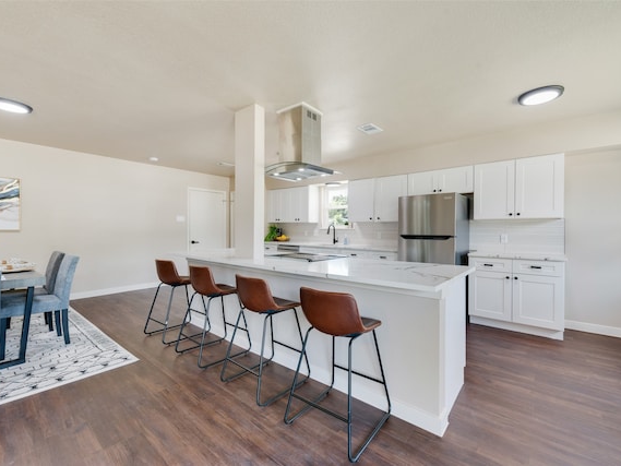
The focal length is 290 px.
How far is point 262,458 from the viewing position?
1.59 metres

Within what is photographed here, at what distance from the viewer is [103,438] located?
178cm

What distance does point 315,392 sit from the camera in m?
2.22

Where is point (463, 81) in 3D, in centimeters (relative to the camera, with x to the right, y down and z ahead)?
(131, -130, 242)

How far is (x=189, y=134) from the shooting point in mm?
3960

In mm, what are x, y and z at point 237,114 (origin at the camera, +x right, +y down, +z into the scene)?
(-780, -1282, 3135)

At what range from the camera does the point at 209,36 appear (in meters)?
1.93

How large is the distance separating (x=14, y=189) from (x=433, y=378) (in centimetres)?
589

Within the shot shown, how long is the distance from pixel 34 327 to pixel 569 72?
6.21 meters

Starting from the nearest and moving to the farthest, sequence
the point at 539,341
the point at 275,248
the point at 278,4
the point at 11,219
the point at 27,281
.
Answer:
1. the point at 278,4
2. the point at 27,281
3. the point at 539,341
4. the point at 11,219
5. the point at 275,248

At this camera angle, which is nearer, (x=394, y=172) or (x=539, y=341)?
(x=539, y=341)

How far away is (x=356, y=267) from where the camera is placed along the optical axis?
228 cm

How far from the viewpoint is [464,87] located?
2.53m

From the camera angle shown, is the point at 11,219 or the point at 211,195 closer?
the point at 11,219

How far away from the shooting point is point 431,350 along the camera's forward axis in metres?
1.76

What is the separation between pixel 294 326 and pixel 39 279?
2.36m

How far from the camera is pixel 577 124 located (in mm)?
3143

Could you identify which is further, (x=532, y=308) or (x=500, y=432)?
(x=532, y=308)

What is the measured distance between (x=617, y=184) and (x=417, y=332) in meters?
3.33

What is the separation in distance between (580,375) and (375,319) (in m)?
1.95

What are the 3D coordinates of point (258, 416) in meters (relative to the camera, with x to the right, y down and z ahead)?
(-0.35, 1.24, 1.96)

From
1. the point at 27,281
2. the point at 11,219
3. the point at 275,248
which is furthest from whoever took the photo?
the point at 275,248

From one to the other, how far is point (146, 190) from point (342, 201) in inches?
152
